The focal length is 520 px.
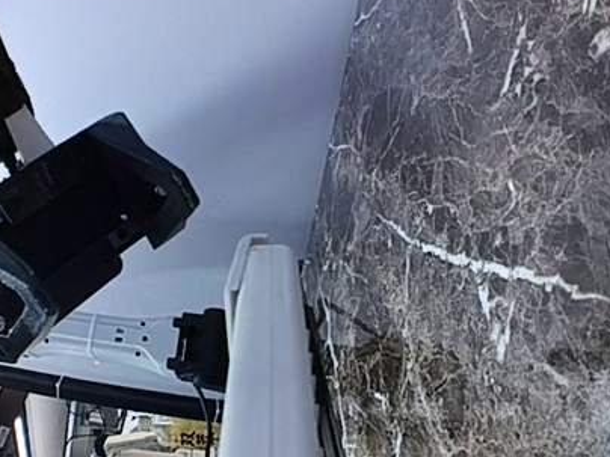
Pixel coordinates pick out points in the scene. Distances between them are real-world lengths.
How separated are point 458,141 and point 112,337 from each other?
412 mm

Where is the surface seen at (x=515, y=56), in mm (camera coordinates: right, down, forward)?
(107, -88, 240)

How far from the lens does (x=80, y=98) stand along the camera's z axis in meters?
0.654

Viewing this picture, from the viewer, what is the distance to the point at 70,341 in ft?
1.694

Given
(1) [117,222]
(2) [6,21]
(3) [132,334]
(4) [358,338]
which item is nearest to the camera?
(1) [117,222]

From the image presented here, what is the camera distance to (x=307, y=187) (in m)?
0.727

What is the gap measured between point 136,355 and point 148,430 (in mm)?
911

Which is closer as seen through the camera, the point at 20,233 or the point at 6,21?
the point at 20,233

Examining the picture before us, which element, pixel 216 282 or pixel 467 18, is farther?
pixel 216 282

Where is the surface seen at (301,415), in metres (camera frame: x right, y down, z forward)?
(0.000, 0.032, 0.084)

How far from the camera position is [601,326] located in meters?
0.158

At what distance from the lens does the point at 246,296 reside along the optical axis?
0.124 metres

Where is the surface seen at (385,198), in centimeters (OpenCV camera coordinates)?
(6.6, -2.5, 41.8)

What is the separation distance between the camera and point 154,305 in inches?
30.06

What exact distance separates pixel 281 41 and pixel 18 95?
502mm

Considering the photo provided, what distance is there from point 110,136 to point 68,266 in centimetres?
6.2

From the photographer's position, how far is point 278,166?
2.340 feet

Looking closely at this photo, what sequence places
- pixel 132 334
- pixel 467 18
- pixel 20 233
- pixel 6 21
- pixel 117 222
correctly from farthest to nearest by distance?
pixel 6 21
pixel 132 334
pixel 467 18
pixel 117 222
pixel 20 233

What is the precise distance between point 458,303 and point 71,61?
0.607 metres

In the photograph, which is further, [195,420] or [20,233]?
[195,420]

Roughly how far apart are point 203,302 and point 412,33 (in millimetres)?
519

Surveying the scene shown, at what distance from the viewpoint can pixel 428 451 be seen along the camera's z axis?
264 millimetres

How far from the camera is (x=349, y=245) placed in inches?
19.79
